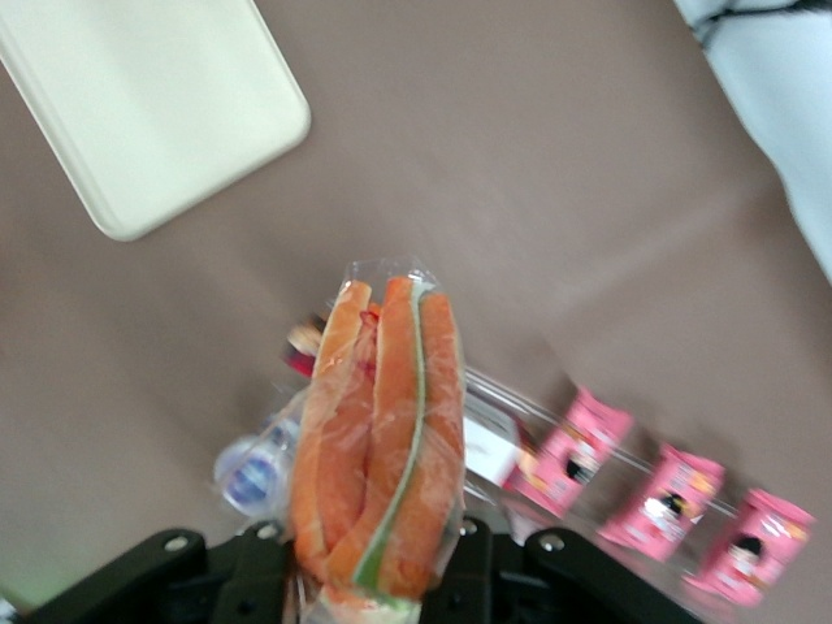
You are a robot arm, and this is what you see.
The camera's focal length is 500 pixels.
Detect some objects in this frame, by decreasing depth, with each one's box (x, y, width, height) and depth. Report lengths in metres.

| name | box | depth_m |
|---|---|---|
| clear plastic tray | [465, 369, 284, 255] | 0.534 |
| white plastic tray | [0, 0, 309, 240] | 0.530 |
| pink snack packet | [504, 387, 129, 130] | 0.483 |
| pink snack packet | [599, 443, 125, 119] | 0.476 |
| pink snack packet | [685, 489, 129, 117] | 0.475 |

